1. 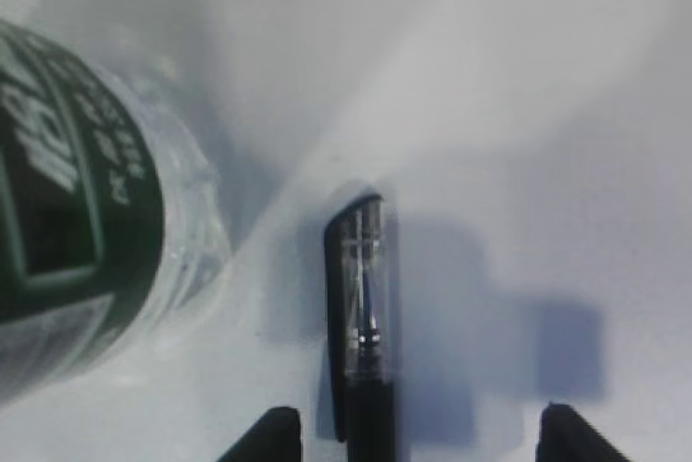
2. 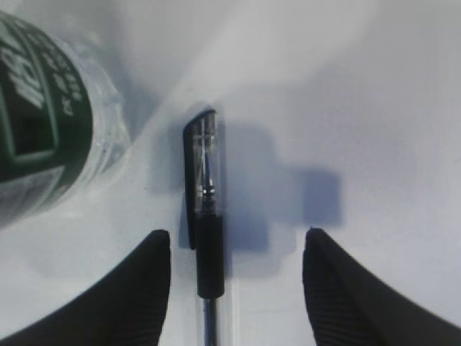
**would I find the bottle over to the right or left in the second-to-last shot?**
left

